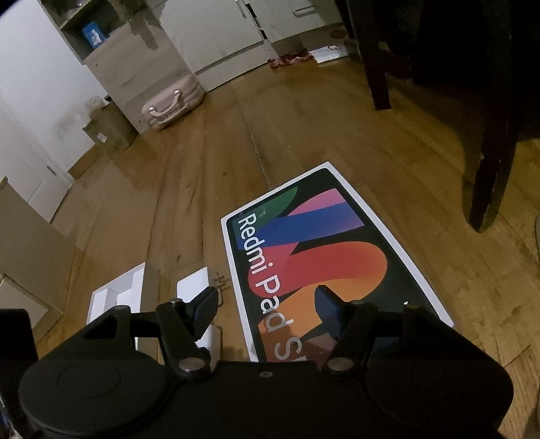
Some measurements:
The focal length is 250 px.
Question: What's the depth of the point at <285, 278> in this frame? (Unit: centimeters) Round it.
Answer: 26 centimeters from the camera.

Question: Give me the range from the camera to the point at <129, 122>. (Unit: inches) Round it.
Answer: It's about 46 inches away.

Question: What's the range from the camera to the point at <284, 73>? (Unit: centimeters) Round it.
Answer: 84 centimeters.

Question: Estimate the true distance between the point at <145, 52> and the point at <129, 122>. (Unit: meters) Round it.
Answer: 0.42 meters

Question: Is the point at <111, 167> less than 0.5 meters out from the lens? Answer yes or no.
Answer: no

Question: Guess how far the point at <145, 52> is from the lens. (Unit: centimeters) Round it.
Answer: 90 centimeters.

